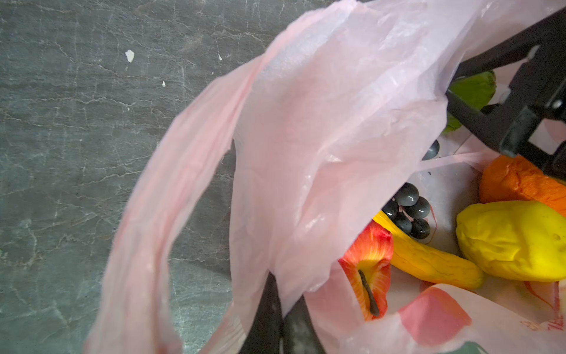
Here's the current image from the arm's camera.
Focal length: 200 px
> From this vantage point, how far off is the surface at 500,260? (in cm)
~16.8 centimetres
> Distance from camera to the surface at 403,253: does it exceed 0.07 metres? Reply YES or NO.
YES
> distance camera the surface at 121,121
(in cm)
~15.1 centimetres
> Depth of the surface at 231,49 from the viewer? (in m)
~0.187 metres
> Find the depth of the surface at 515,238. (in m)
~0.161 metres
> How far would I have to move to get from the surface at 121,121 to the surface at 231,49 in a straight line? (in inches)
~4.3 inches
